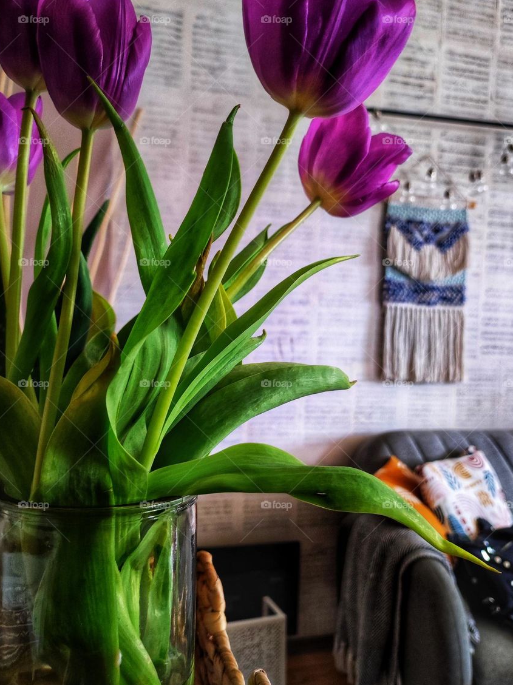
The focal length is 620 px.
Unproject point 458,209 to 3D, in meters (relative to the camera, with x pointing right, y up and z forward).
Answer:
(0.79, 0.52, 2.41)

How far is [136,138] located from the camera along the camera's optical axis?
1.93 m

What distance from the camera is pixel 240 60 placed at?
7.04ft

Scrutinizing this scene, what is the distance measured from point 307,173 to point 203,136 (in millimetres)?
1810

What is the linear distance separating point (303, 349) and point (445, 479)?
26.0 inches

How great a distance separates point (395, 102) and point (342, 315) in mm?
833

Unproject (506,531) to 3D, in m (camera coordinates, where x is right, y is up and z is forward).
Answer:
(0.76, -0.57, 1.87)

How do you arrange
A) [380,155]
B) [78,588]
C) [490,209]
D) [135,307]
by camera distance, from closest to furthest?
[78,588] → [380,155] → [135,307] → [490,209]

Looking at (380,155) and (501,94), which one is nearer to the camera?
(380,155)

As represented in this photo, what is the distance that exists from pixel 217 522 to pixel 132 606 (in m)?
1.84

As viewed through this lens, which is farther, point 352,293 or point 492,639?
point 352,293

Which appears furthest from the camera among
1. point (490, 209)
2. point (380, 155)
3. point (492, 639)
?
point (490, 209)

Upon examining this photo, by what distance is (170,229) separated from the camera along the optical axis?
208 centimetres

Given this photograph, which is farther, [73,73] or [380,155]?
[380,155]

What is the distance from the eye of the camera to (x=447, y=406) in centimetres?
245

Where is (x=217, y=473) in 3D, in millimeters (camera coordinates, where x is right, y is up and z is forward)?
(-23, -76, 360)

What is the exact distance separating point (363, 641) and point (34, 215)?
142 cm

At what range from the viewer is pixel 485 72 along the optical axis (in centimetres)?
245

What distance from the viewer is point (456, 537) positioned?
185cm

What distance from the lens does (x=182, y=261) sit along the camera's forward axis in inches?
13.1

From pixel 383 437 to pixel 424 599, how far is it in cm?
75

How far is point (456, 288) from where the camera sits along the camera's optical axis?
2405 millimetres

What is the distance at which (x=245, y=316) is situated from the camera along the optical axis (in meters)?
0.38
